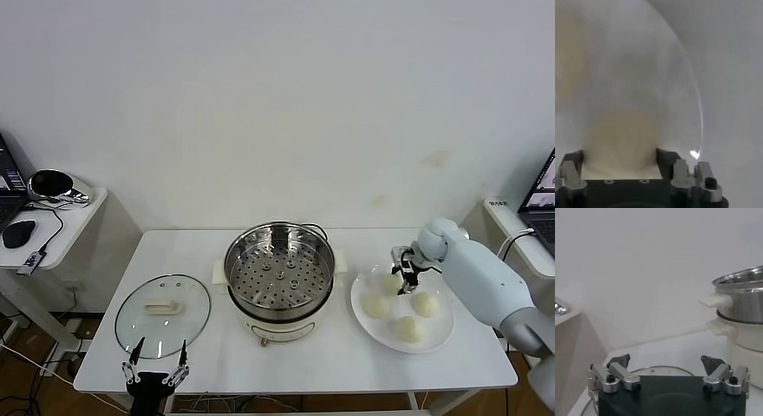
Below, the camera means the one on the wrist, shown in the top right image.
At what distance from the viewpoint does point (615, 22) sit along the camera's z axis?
21.9 cm

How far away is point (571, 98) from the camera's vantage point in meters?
0.218

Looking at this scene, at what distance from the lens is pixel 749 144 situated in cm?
31.6

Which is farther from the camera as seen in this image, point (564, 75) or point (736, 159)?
point (736, 159)

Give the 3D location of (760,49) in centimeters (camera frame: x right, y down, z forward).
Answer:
(11.3, -6.2, 31.0)

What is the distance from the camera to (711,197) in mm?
156

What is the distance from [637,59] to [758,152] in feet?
0.622

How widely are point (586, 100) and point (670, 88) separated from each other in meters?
0.082

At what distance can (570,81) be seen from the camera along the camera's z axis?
0.705 ft

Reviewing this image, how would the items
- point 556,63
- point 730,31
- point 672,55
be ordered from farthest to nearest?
point 730,31
point 672,55
point 556,63

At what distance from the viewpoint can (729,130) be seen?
301 mm

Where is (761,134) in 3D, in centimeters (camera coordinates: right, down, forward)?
(11.8, 3.6, 32.2)

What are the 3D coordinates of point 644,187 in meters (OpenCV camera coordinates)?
(-0.010, 0.053, 0.159)

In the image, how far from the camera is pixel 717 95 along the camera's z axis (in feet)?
0.951

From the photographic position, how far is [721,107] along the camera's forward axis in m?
0.294

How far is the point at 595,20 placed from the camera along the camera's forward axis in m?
0.213

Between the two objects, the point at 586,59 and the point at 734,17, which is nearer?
the point at 586,59

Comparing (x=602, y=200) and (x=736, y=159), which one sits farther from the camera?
(x=736, y=159)

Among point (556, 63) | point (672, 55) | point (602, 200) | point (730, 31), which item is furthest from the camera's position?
point (730, 31)

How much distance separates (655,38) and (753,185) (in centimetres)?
21.5

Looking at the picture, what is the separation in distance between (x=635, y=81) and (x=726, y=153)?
140 millimetres

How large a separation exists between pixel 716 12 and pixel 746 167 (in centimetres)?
18.1

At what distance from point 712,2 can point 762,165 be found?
199 millimetres
